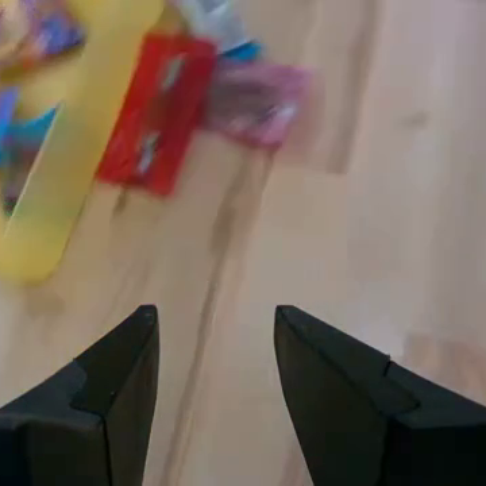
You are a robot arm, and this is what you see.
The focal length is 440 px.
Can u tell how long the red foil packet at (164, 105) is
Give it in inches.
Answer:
4.1in
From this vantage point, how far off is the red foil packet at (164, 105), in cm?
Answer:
27.5cm
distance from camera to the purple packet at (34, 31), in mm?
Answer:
315mm
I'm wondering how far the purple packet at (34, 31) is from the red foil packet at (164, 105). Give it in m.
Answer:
0.124m
